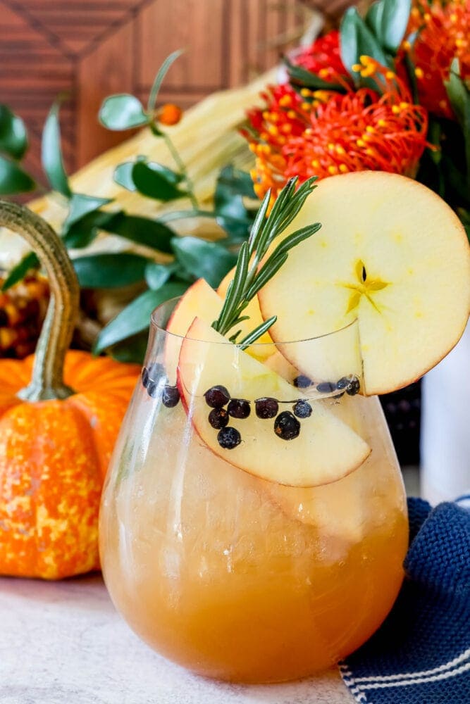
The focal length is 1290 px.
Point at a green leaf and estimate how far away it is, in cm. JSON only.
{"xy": [54, 153], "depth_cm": 62.8}
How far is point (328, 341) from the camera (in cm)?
41.1
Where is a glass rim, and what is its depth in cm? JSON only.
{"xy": [227, 342], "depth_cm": 40.7}
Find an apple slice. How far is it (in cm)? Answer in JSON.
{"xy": [258, 434], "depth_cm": 40.5}
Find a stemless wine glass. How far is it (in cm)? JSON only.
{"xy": [241, 523], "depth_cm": 40.9}
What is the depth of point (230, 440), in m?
0.406
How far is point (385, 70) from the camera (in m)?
0.501
